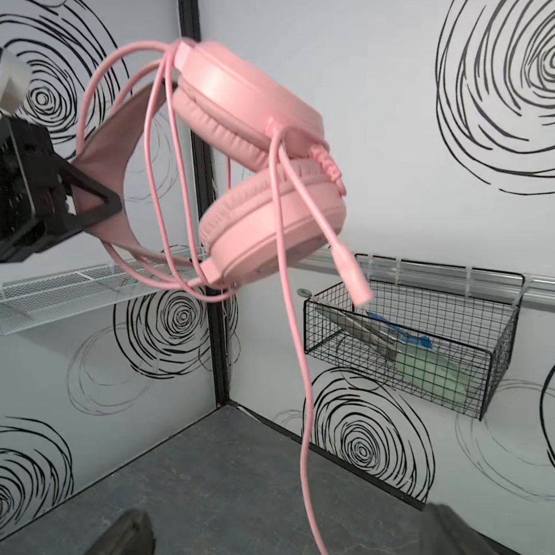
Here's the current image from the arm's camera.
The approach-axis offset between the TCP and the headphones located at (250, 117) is 17.7 cm.
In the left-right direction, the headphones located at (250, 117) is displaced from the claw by 1.7 cm left.
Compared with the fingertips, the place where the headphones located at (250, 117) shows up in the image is higher.
